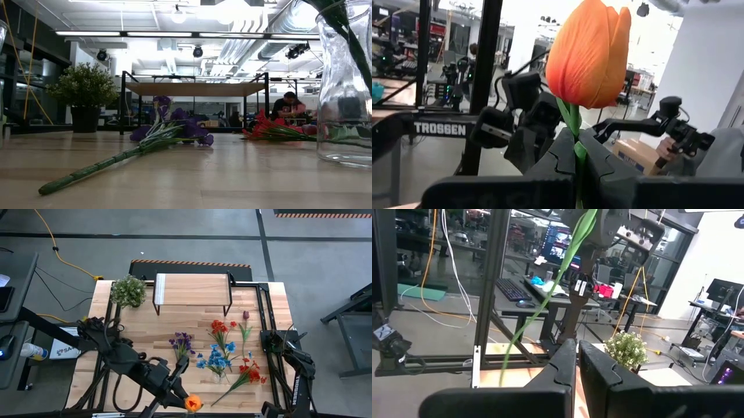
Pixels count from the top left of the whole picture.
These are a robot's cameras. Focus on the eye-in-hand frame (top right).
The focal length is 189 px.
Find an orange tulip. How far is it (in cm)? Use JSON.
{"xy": [590, 52], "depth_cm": 8.0}
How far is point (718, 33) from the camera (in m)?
2.48
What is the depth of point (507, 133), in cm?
29.5
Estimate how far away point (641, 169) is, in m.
2.71
